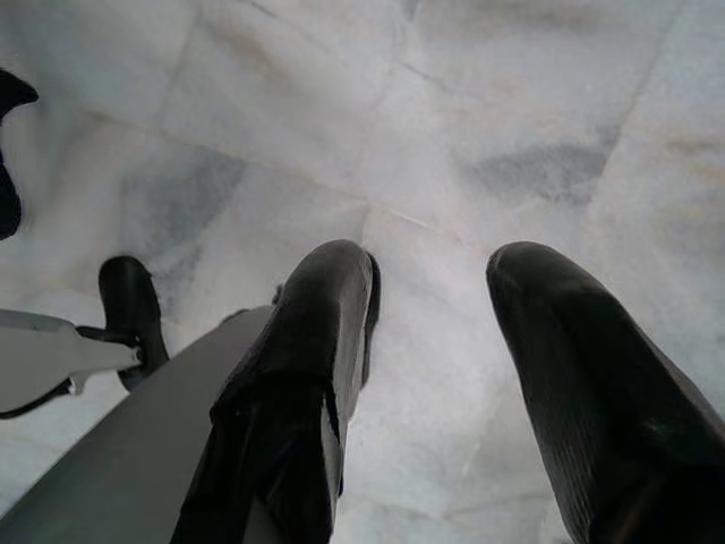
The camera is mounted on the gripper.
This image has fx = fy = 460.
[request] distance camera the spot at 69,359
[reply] 0.451 meters, roughly.
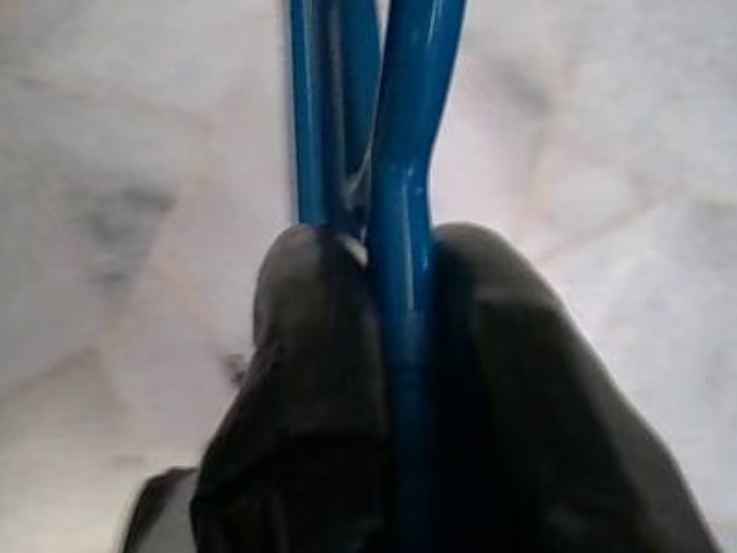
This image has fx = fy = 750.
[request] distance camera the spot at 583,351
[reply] 0.068 meters, roughly.
